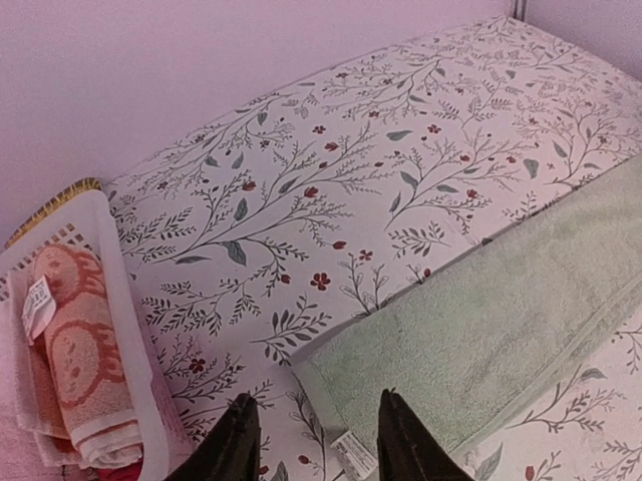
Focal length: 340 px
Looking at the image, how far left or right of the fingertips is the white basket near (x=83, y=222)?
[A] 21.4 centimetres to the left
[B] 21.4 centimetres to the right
A
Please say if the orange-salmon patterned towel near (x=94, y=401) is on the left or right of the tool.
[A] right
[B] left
B
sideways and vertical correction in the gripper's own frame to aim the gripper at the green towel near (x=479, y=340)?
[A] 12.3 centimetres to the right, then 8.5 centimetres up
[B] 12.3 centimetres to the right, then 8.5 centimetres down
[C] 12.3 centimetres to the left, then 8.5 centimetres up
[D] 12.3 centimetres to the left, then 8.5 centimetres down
B
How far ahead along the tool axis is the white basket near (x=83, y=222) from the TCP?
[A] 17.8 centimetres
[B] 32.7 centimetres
A
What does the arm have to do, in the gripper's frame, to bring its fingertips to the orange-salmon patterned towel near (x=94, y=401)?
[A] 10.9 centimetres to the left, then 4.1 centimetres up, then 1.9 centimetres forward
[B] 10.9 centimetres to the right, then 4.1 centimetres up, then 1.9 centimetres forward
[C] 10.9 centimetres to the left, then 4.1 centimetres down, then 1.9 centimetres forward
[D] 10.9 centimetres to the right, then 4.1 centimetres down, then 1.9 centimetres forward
C
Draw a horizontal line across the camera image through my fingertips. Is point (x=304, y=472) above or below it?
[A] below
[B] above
A
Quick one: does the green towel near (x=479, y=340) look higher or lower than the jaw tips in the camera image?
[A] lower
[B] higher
B
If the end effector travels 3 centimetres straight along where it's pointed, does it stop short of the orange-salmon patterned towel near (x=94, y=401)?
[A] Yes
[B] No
B
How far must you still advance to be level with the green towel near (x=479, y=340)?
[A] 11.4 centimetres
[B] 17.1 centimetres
A
